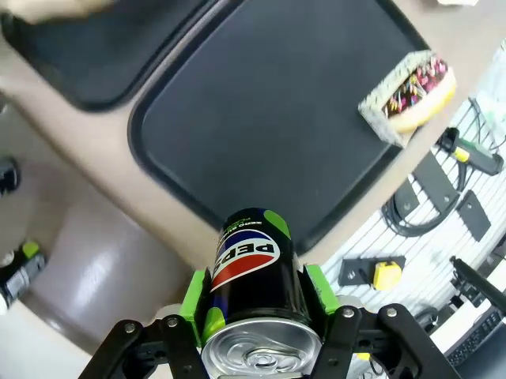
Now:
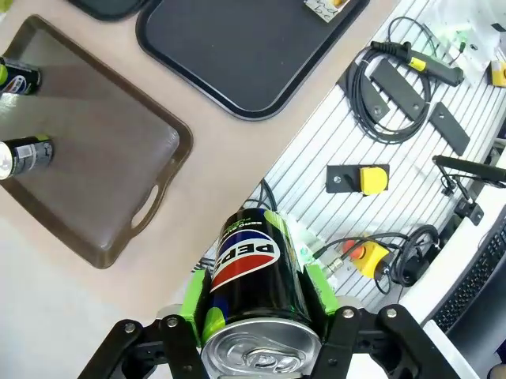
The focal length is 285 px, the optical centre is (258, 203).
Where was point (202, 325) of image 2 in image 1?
on the gripper
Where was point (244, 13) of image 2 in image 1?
[278, 119]
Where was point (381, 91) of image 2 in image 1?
[414, 181]
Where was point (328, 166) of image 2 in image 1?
[344, 260]
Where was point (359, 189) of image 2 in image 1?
[370, 283]
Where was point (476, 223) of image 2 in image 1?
[476, 306]
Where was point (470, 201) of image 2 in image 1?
[474, 288]
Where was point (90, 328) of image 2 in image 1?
out of view
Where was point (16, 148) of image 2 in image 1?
[4, 284]
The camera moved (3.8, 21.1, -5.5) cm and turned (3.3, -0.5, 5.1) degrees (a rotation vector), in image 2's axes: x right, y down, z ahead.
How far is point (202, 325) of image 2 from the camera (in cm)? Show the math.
Match in image 1: it moves with the camera, so can't triangulate
Depth by eye ≈ 10.7 cm
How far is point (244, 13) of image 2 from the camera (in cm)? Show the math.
Match in image 1: (278, 119)
Lens distortion: too large to triangulate
Depth by eye ≈ 36.3 cm
